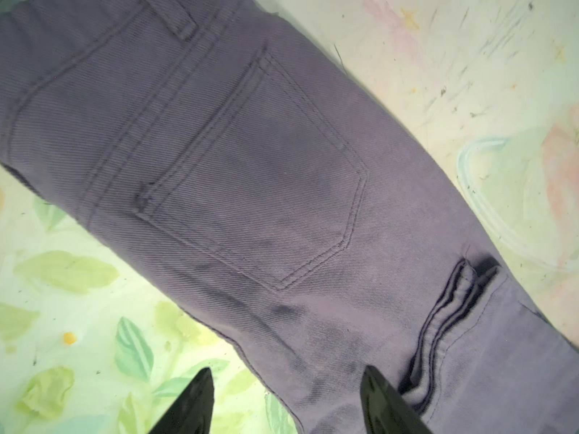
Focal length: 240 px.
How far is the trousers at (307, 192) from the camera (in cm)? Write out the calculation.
Real span ≈ 21.6 cm
Opposite edges: (194, 319), (383, 108)
Apparent span = sqrt((383 - 194)^2 + (319 - 108)^2) = 283 px
Distance from the camera = focal length * real span / apparent span = 240 * 21.6 / 283 = 18.3 cm
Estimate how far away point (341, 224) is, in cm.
19.5
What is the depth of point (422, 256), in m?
0.228
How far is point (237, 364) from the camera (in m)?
0.200
